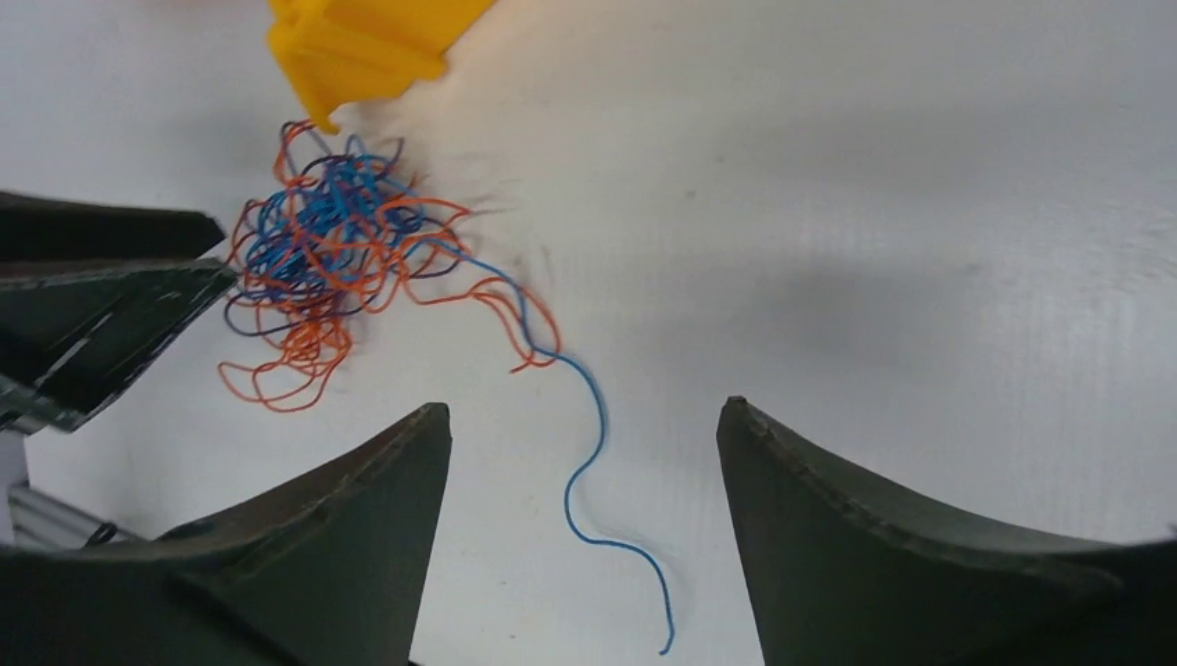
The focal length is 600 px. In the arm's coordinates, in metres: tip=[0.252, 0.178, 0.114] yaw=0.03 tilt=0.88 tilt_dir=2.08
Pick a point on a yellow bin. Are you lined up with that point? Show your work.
Yellow bin: at (357, 47)
Going straight down, the gripper lands at: (705, 347)
Error right in the picture ≈ -0.126 m
Error up in the picture ≈ 0.118 m
Picture right, in the arm's axes = (cos(yaw), sin(yaw)) = (cos(0.03), sin(0.03)) = (1.000, 0.030)
Picture up, in the arm's axes = (-sin(yaw), cos(yaw)) = (-0.030, 1.000)
Move = error right × picture right + error up × picture up = -0.126 × (1.000, 0.030) + 0.118 × (-0.030, 1.000) = (-0.130, 0.114) m
Goal = tip + move = (0.252, 0.178) + (-0.130, 0.114) = (0.122, 0.292) m
Length of the move = √((-0.130)² + 0.114²) = 0.173 m
Lined up (within 0.02 m)? 0.173 ≥ 0.02, so no
